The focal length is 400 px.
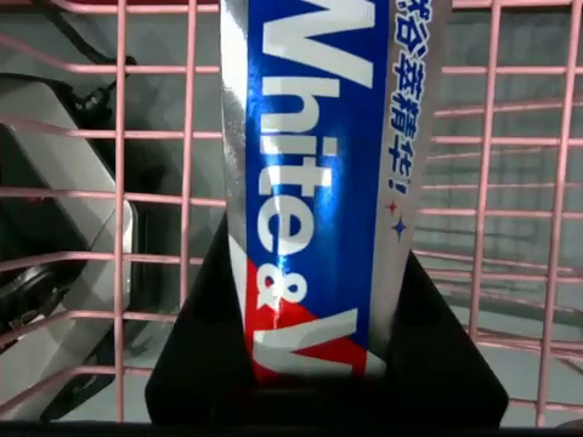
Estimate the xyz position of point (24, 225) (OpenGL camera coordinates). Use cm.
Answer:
(-40.6, -1.1, -57.6)

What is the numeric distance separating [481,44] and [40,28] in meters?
0.83

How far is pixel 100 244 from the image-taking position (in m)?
0.56

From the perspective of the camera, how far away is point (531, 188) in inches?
27.08

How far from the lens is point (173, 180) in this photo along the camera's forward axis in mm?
778

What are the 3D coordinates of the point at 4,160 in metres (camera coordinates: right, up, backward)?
(-0.439, 0.088, -0.576)

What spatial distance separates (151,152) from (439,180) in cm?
54.8

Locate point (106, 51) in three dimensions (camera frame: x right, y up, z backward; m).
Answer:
(-0.372, 0.334, -0.771)

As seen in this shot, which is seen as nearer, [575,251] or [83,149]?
[83,149]

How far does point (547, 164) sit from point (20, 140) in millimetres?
844

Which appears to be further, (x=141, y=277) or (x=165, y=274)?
(x=165, y=274)

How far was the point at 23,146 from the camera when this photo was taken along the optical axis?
566 millimetres

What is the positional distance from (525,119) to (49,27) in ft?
2.97

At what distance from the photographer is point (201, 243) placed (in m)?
0.78

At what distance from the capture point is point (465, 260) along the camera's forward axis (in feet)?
2.31

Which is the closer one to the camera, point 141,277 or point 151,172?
point 141,277

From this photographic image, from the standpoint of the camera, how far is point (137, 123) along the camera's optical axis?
31.36 inches

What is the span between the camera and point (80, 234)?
1.829 feet

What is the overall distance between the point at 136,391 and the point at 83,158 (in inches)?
20.30

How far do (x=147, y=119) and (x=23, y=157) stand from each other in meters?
0.27

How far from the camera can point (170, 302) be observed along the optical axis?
0.77 m
